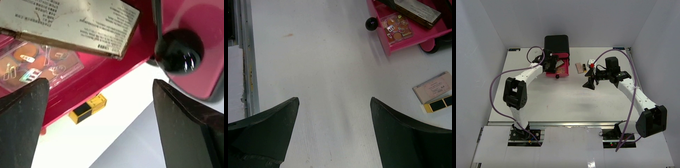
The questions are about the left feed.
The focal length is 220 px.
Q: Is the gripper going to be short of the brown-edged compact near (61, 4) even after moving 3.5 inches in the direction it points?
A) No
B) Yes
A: A)
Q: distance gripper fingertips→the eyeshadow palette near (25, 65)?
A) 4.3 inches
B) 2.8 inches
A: B)
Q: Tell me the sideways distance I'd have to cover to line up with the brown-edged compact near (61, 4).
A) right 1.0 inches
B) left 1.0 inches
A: B)
